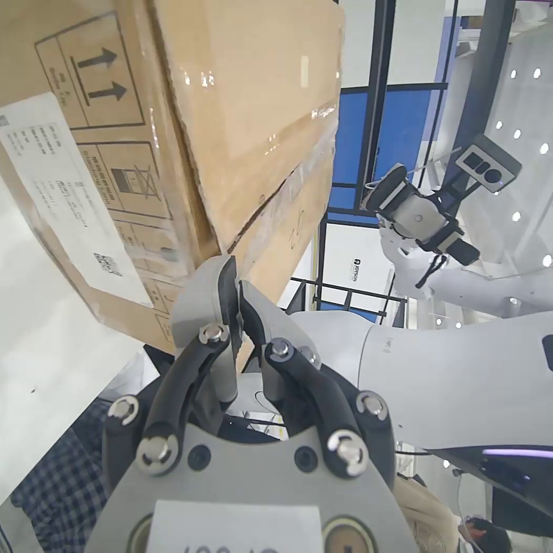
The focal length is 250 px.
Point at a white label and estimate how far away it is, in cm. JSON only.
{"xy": [35, 135], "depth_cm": 11.5}
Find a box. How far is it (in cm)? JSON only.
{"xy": [146, 135], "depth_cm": 8.9}
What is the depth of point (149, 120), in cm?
8.4
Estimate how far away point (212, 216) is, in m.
0.11
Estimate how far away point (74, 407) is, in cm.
24.9
